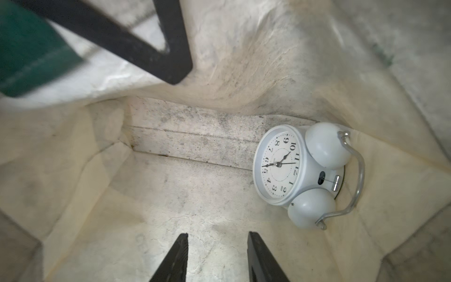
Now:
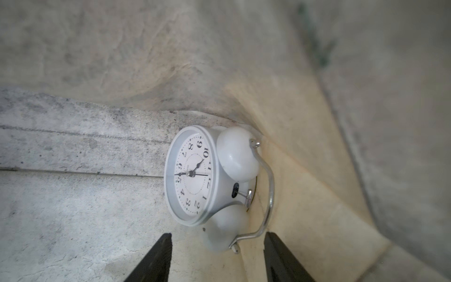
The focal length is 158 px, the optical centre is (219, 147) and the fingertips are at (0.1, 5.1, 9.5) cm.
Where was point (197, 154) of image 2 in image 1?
[284, 148]
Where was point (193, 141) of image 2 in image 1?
[280, 138]
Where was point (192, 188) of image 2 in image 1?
[278, 176]
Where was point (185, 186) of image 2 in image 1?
[271, 175]
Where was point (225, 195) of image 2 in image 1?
[312, 180]
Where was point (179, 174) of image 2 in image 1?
[266, 166]
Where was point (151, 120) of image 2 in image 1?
[244, 124]
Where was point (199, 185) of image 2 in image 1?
[285, 173]
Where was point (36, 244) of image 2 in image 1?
[176, 201]
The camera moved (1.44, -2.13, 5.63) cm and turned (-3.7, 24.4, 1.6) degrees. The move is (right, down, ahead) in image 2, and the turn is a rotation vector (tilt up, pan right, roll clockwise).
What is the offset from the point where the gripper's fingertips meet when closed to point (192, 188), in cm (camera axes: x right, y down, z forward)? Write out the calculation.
Same point in image 1: (278, 176)
Lens distortion: small
Without the rotation = (278, 176) rotated by (3.7, -24.4, -1.6) degrees = (209, 163)
Parallax in y = 163 - 188 = -25 px
Pixels from centre = 163 - 147 = 16 px
Depth = (focal length * move down - pixels from centre * move ahead) / parallax = (158 * (-2.13) - 16 * 5.63) / (-25) = (-336.54 - 90.08) / (-25) = -426.62 / (-25) = 17.1 cm
Right of the camera ~ -3.0 cm
Down from the camera ~ 4.1 cm
Offset = (right, down, depth) - fingertips = (-3.0, 4.1, 17.1) - (0.1, 5.1, 9.5) = (-3.1, -1.0, 7.6) cm
Between the fingers? no
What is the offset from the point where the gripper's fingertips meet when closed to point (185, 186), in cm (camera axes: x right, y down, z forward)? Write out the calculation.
Same point in image 1: (271, 175)
Lens distortion: small
Without the rotation = (271, 175) rotated by (3.7, -24.4, -1.6) degrees = (202, 163)
Parallax in y = 163 - 186 = -23 px
Pixels from centre = 163 - 147 = 16 px
Depth = (focal length * move down - pixels from centre * move ahead) / parallax = (158 * (-2.13) - 16 * 5.63) / (-23) = (-336.54 - 90.08) / (-23) = -426.62 / (-23) = 18.5 cm
Right of the camera ~ -4.0 cm
Down from the camera ~ 4.2 cm
Offset = (right, down, depth) - fingertips = (-4.0, 4.2, 18.5) - (0.1, 5.1, 9.5) = (-4.1, -0.9, 9.0) cm
Between the fingers? no
